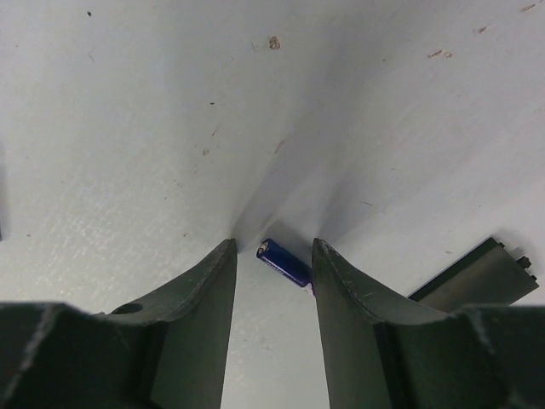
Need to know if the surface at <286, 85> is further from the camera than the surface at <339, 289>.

Yes.

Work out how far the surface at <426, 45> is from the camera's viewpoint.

11.8 cm.

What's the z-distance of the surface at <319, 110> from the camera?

12.8 cm.

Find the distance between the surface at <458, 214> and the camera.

14.9 cm.

